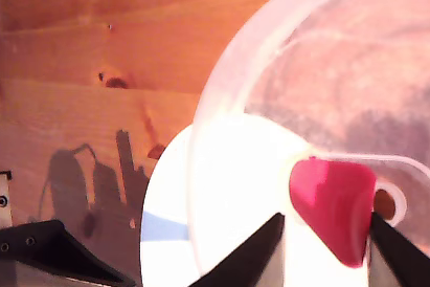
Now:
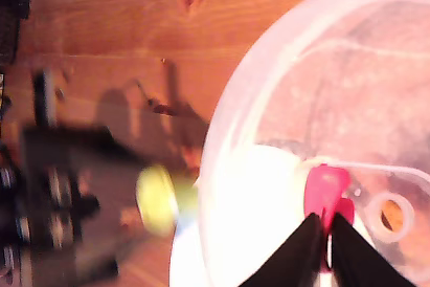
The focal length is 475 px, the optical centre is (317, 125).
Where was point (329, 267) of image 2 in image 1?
moved
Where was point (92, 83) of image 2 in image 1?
[37, 61]
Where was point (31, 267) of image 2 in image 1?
out of view
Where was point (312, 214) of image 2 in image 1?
moved
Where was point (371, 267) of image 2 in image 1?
on the gripper
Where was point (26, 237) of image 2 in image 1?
out of view
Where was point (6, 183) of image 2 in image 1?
out of view
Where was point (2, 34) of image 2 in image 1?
out of view
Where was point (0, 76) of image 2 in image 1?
out of view
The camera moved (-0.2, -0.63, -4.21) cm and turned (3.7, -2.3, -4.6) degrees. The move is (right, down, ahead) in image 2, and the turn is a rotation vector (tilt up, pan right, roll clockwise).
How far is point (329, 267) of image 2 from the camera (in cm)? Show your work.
In image 1: it moved, so can't triangulate
Depth by eye ~ 11.9 cm
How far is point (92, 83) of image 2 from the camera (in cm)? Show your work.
In image 1: (37, 61)
Lens distortion: small
Without the rotation = (37, 61) rotated by (-3.7, 2.3, 4.6) degrees = (69, 72)
Parallax in x = 69 - 92 = -23 px
Pixels from centre = 69 - 317 = -248 px
Depth = (focal length * move right - pixels from centre * move ahead) / parallax = (475 * (-0.2) - (-248) * (-4.21)) / (-23) = (-95 - 1044.08) / (-23) = -1139.08 / (-23) = 49.5 cm
